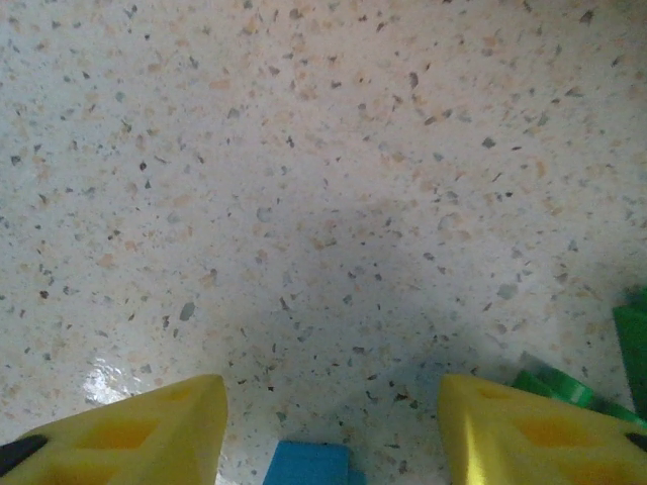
In the wrist camera frame, the gripper points at the blue brick @ (308, 465) by going down.
In the left-right direction, the blue brick @ (308, 465) is displaced from the claw by 0.005 metres to the left.
